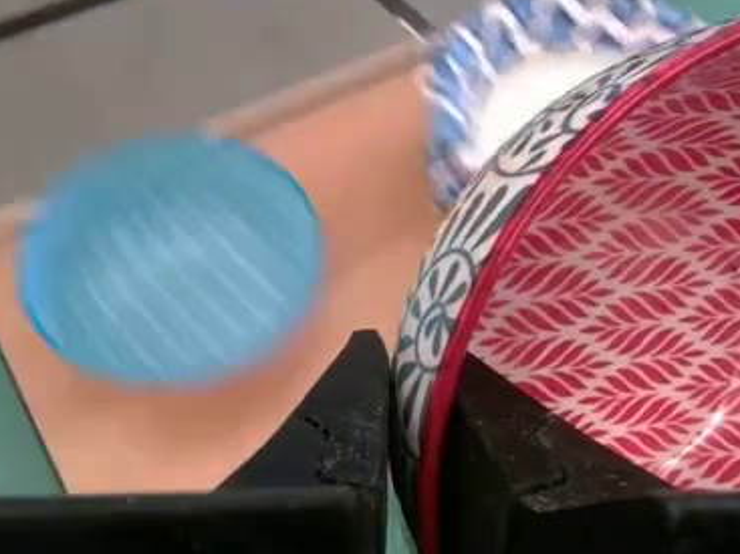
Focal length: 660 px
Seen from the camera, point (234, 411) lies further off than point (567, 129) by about 21.1 cm.
